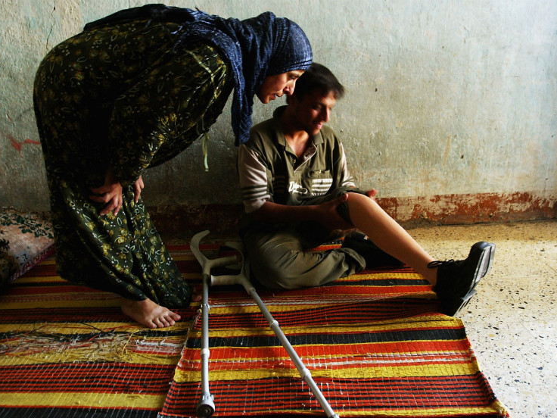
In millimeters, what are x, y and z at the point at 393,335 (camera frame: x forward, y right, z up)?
(1419, 388, -427)

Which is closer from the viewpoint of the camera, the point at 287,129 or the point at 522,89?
the point at 287,129

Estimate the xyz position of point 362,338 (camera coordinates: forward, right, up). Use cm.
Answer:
(142, 28, -44)

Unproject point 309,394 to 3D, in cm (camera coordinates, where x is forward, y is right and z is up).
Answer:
(118, 9, -53)

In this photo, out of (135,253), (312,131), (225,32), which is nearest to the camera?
(225,32)

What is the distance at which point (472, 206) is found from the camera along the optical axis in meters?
2.35

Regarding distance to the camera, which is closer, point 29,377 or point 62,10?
point 29,377

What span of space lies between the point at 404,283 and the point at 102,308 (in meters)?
1.23

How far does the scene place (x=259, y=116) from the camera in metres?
2.10

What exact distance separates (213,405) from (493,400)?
75cm

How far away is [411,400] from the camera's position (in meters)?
1.16

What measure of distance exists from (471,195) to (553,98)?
62 centimetres

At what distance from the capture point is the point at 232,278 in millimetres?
1702

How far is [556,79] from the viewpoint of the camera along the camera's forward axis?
7.01ft

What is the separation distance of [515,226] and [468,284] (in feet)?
3.95

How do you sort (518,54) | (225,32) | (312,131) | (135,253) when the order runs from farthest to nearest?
(518,54)
(312,131)
(135,253)
(225,32)

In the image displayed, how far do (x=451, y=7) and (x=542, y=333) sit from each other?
58.3 inches

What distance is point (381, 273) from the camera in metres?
1.83

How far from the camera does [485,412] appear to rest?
1.11 meters

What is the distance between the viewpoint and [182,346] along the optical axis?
141 cm

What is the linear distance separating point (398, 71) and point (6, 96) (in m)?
1.92

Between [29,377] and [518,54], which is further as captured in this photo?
[518,54]

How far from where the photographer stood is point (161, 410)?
1139 millimetres
